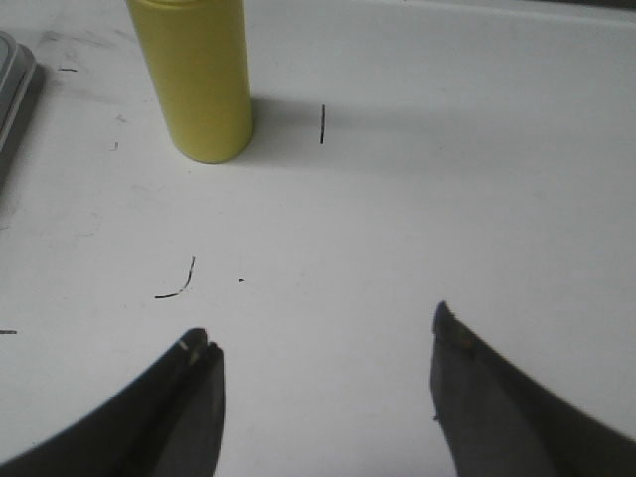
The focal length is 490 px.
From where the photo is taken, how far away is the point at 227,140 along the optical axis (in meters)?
0.351

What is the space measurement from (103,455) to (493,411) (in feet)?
0.192

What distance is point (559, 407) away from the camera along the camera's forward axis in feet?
0.249

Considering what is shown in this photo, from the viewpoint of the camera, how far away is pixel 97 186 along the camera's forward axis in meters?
0.354

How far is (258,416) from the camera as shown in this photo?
293 millimetres

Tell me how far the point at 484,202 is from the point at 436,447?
0.178m

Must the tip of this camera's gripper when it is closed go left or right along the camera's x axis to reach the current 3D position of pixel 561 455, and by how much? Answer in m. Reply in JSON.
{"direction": "right", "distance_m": 0.029}

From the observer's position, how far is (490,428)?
8.1 centimetres

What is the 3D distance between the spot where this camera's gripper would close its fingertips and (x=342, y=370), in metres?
0.202

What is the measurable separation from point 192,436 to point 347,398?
0.731 feet

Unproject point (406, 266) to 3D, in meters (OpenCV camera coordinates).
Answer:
(0.065, 0.028, 0.344)

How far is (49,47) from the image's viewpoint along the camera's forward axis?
1.328 ft

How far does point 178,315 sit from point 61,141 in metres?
0.165

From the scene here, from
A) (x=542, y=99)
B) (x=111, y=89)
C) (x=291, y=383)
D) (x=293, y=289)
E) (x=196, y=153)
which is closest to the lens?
(x=291, y=383)

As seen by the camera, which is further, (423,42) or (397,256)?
(423,42)

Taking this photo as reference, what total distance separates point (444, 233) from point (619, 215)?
5.43 inches

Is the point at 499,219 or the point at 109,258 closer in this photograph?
the point at 109,258

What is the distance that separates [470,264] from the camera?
1.140ft

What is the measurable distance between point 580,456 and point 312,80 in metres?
0.383

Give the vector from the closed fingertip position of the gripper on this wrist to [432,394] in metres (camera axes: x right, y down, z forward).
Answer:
(0.024, 0.007, -0.003)

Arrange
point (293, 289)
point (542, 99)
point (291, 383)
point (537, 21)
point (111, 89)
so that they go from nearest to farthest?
point (291, 383) → point (293, 289) → point (111, 89) → point (542, 99) → point (537, 21)

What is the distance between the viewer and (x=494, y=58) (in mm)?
438

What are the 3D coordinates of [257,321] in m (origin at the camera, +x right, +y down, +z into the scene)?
(-0.037, 0.062, 0.319)

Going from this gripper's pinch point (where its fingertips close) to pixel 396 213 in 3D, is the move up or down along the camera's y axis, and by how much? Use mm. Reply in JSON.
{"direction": "up", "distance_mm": 42}

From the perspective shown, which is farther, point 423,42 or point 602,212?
point 423,42

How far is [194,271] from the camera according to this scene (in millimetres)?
331

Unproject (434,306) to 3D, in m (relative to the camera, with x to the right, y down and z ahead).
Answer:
(0.081, 0.054, 0.332)
